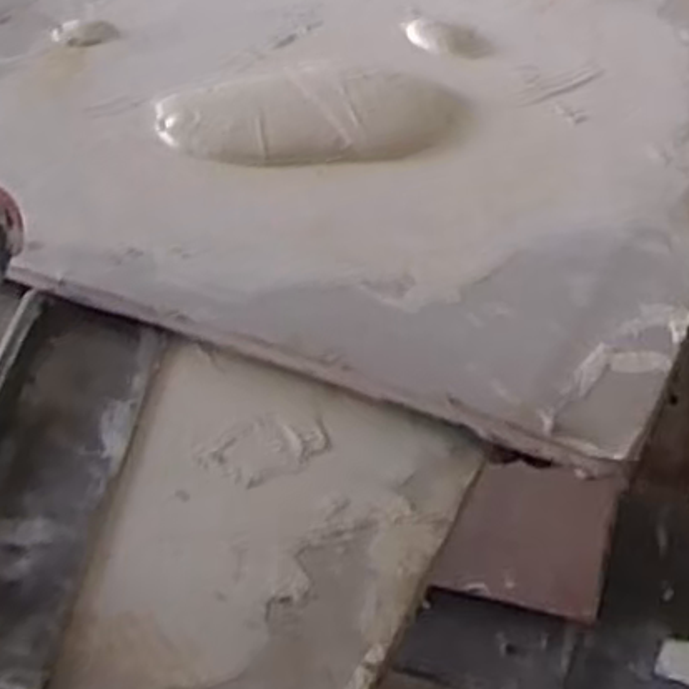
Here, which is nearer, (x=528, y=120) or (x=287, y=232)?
(x=287, y=232)

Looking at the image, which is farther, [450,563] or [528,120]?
[450,563]

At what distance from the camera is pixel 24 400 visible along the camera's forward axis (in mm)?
474

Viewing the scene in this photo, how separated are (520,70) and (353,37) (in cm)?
10.1

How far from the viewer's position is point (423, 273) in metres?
0.495

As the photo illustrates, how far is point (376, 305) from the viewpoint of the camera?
482mm

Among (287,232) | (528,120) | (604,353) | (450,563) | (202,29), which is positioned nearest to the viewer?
(604,353)

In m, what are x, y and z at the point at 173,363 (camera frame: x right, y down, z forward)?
(-0.071, 0.008, 0.485)

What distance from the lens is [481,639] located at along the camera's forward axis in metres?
0.843

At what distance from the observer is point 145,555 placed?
0.412m

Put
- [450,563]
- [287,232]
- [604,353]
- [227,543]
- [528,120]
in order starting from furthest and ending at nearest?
[450,563], [528,120], [287,232], [604,353], [227,543]

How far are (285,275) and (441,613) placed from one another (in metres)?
0.424

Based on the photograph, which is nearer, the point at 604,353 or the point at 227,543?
the point at 227,543

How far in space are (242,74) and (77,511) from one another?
0.961ft

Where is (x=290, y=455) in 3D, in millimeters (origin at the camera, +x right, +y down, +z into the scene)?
(-21, 41, 446)

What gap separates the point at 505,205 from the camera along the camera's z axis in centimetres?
53.1

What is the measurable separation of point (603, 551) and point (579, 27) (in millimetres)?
384

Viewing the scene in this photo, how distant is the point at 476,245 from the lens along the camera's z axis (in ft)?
1.677

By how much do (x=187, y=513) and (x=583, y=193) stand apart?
0.235 metres

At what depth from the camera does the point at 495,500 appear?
2.901ft

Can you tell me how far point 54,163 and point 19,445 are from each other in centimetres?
18.3

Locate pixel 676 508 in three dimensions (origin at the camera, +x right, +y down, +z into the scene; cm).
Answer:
(26.0, 12.8, 96.9)

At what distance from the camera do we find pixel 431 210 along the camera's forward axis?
1.729 ft
